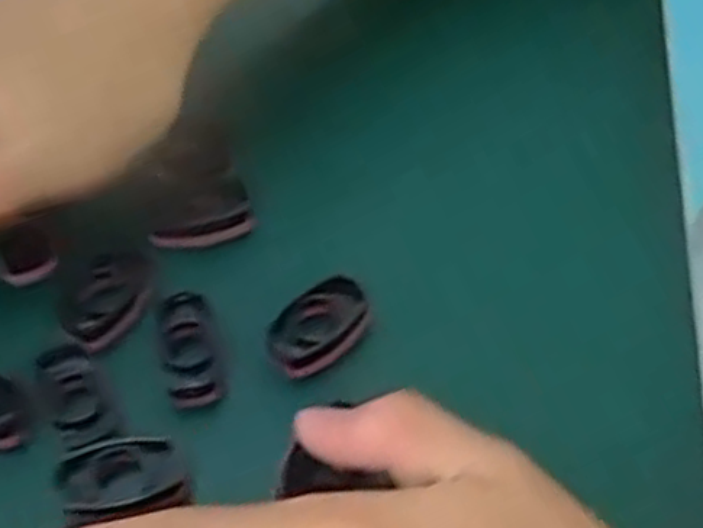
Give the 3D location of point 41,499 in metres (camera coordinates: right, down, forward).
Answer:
(-0.081, 0.061, 0.250)

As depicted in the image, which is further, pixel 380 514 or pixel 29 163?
pixel 29 163

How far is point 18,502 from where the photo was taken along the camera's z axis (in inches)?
9.87

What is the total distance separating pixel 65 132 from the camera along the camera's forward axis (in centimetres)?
27.2

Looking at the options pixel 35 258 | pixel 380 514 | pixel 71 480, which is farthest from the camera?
pixel 35 258

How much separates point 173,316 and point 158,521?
0.226ft

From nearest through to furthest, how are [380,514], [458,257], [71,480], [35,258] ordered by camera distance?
1. [380,514]
2. [71,480]
3. [35,258]
4. [458,257]

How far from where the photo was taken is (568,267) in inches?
12.97

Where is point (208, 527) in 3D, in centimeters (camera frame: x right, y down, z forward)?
(-3.3, 6.0, 22.0)

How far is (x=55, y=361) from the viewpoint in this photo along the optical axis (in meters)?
0.265

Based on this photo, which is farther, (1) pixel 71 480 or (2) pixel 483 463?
(1) pixel 71 480

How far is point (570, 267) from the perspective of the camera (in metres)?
0.329

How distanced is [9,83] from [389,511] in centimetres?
16.3

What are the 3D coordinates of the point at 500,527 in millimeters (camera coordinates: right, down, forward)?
(31, 55, 204)

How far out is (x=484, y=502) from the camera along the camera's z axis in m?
0.208

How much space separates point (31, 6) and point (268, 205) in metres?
0.093

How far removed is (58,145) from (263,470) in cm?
10.7

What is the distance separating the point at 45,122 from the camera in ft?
0.892

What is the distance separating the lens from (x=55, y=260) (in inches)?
11.26

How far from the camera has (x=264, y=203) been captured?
0.998ft

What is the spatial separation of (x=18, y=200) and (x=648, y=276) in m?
0.203

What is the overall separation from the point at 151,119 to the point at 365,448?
122 millimetres

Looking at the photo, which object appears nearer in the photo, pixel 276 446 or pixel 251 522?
pixel 251 522
